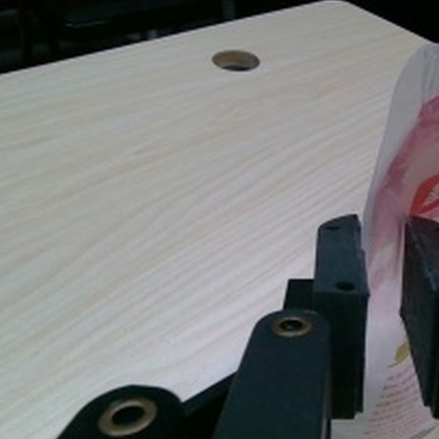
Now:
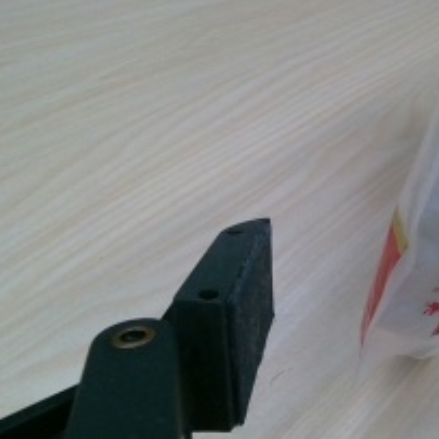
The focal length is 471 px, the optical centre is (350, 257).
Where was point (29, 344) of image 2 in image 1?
[57, 412]
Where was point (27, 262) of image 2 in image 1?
[59, 332]
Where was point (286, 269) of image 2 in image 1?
hidden
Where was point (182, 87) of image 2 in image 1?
[208, 163]
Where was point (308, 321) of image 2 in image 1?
hidden
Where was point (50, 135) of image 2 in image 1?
[87, 208]
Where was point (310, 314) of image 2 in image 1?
hidden
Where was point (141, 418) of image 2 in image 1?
on the gripper
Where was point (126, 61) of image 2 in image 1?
[159, 136]
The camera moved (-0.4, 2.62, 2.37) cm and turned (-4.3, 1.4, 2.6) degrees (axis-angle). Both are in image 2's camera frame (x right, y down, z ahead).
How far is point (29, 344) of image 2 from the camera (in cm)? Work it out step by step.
In image 1: (57, 412)
Lens distortion: small
With the camera's turn undone = (57, 412) rotated by (4.3, -1.4, -2.6) degrees = (54, 389)
Shift in y = 389 − 344 = 45 px
Pixels from centre = 389 − 257 = 132 px
Depth = (focal length × move down − pixels from centre × move ahead) / shift = (471 × 2.62 − 132 × 2.37) / 45 = (1234.02 − 312.84) / 45 = 921.18 / 45 = 20.5 cm
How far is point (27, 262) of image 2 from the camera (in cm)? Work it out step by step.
In image 1: (59, 332)
Lens distortion: small
With the camera's turn undone = (59, 332) rotated by (4.3, -1.4, -2.6) degrees = (49, 310)
Shift in y = 310 − 262 = 48 px
Pixels from centre = 310 − 257 = 53 px
Depth = (focal length × move down − pixels from centre × move ahead) / shift = (471 × 2.62 − 53 × 2.37) / 48 = (1234.02 − 125.61) / 48 = 1108.41 / 48 = 23.1 cm
